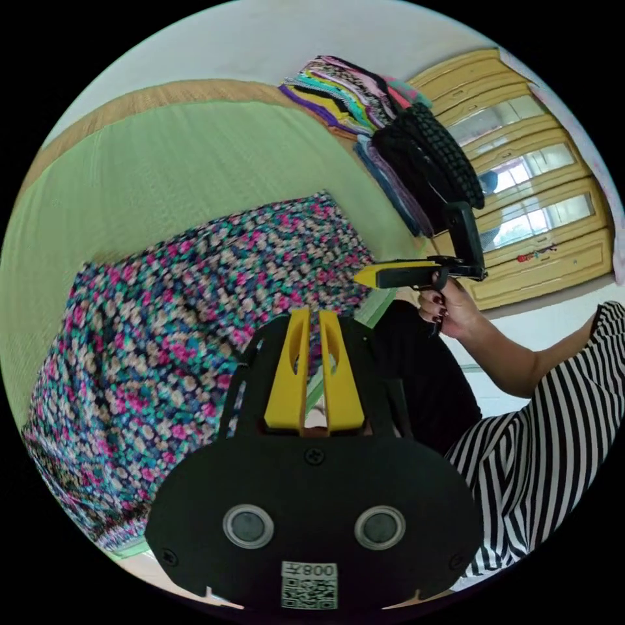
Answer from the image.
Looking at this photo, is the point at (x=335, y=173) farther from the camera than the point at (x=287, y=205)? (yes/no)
yes
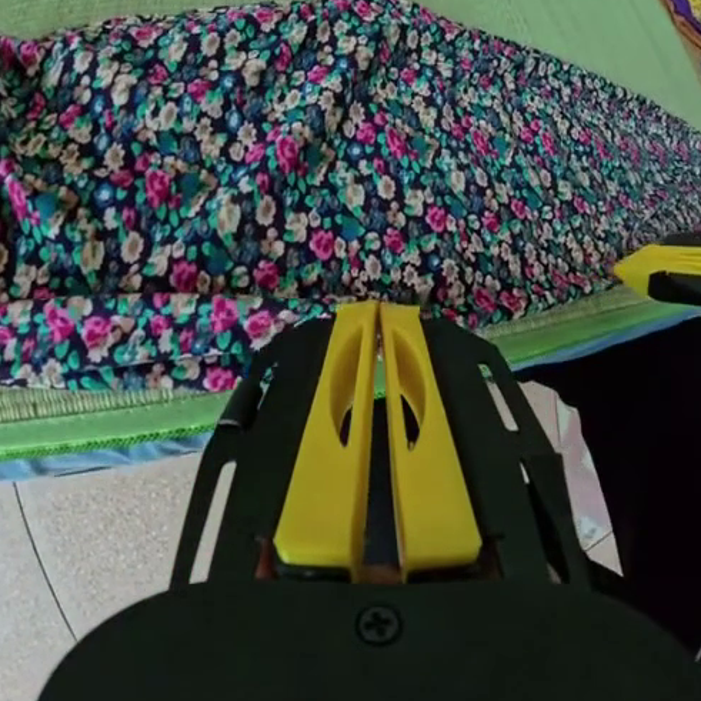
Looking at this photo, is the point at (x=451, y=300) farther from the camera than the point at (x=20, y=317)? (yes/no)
yes
